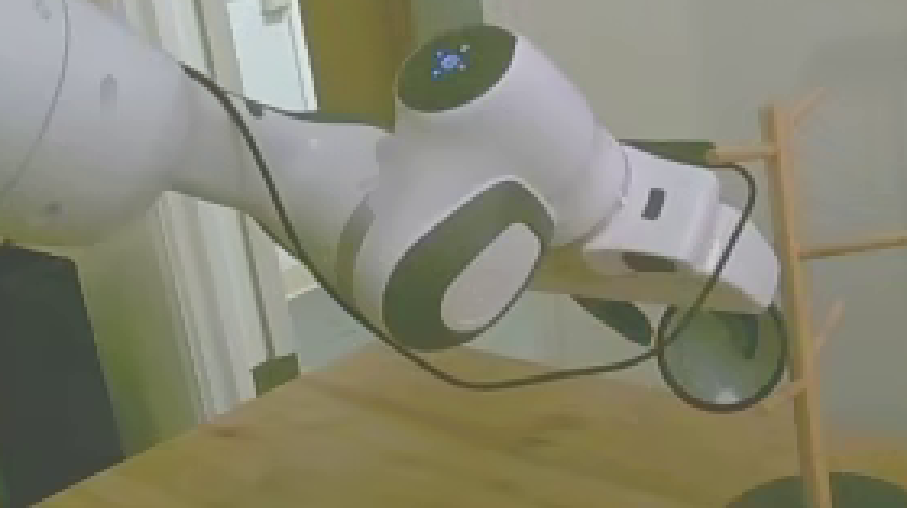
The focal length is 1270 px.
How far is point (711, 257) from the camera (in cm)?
76.1
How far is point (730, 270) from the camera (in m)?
0.765
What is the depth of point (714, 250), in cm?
76.3
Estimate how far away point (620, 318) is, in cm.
91.9
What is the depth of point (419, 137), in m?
0.672
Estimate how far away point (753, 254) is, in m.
0.782
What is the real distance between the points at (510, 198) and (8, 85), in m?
0.273
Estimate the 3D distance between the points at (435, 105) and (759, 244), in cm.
23.7
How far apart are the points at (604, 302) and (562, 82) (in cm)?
24.3
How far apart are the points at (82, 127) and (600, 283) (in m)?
0.414
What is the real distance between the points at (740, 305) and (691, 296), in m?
0.033
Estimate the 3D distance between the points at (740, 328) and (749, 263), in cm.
10.3
